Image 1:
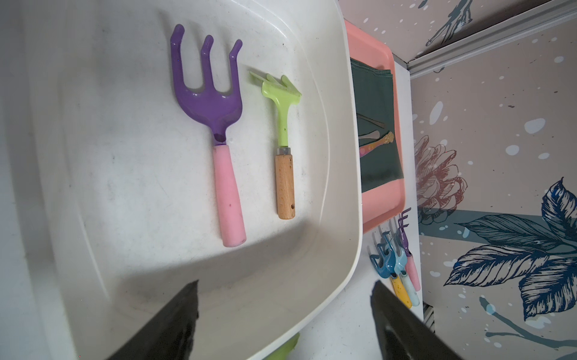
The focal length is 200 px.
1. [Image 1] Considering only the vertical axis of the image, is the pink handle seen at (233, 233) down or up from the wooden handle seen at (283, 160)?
down
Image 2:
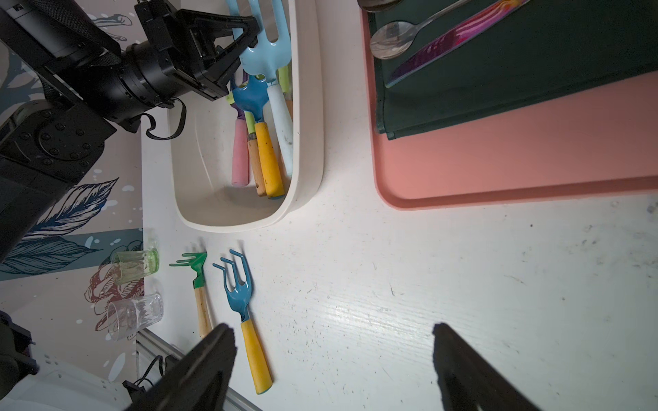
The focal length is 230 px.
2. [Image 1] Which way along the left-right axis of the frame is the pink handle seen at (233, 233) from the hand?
left
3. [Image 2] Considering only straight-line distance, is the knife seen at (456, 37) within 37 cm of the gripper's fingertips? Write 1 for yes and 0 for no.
1
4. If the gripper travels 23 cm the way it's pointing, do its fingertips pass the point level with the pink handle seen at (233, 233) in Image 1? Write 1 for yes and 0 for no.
1
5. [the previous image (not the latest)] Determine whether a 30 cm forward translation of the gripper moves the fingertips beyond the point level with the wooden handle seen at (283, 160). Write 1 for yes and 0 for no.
1
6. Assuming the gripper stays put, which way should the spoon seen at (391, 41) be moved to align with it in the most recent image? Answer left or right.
left
